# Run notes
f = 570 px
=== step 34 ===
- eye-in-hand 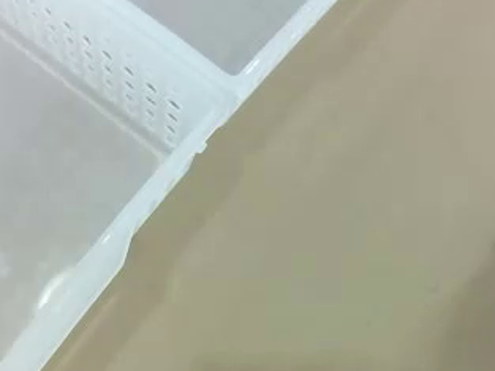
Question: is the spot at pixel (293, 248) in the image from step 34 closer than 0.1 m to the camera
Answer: no

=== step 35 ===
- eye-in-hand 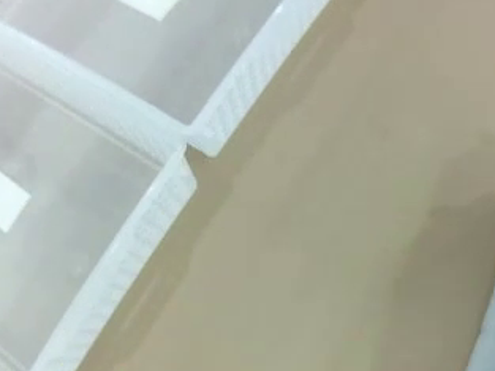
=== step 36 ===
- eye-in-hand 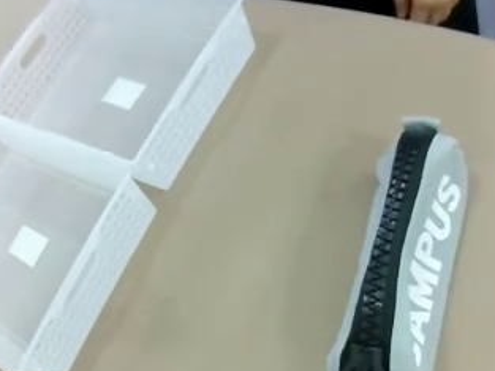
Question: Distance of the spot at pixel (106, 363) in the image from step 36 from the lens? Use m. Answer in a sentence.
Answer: From the lens, the spot at pixel (106, 363) in the image from step 36 is about 0.509 m away.

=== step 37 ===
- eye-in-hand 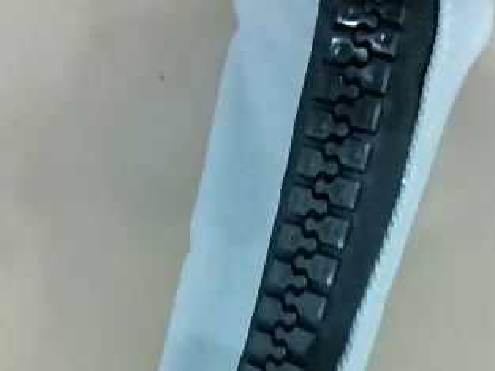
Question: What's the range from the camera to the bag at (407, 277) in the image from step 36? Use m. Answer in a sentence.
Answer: The photo places the bag at (407, 277) in the image from step 36 at a depth of 0.380 m.

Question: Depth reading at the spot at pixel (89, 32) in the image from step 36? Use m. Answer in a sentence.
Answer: Looking through the camera, the spot at pixel (89, 32) in the image from step 36 is about 0.754 m away.

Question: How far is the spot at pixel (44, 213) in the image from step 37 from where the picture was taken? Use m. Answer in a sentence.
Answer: The distance from the camera to the spot at pixel (44, 213) in the image from step 37 comes out to 0.218 m.

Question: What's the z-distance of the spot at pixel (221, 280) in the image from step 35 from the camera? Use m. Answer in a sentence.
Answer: The range from the camera to the spot at pixel (221, 280) in the image from step 35 is 0.383 m.

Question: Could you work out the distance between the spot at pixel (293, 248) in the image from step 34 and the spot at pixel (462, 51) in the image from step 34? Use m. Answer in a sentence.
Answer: As the crow flies, the spot at pixel (293, 248) in the image from step 34 to the spot at pixel (462, 51) in the image from step 34 is 0.157 m.

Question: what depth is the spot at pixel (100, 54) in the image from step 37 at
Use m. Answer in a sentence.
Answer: Seen from the camera, the spot at pixel (100, 54) in the image from step 37 lies at a depth of 0.208 m.

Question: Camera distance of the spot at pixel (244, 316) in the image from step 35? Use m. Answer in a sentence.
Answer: In camera coordinates, the spot at pixel (244, 316) in the image from step 35 has a depth of 0.373 m.

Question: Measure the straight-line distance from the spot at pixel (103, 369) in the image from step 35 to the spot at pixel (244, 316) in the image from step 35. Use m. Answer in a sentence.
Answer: The vector from the spot at pixel (103, 369) in the image from step 35 to the spot at pixel (244, 316) in the image from step 35 has a length of 0.108 m.

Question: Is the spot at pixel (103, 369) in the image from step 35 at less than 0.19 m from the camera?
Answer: no

